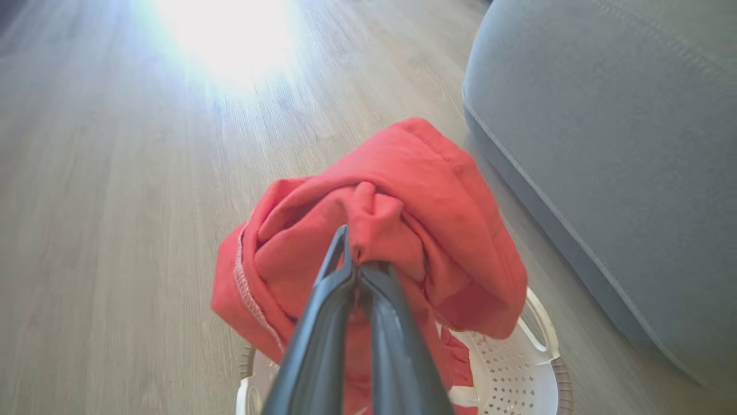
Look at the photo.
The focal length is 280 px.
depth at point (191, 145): 0.681 m
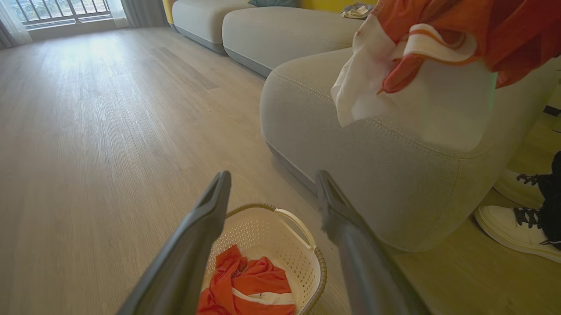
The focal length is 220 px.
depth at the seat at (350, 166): 0.447 m
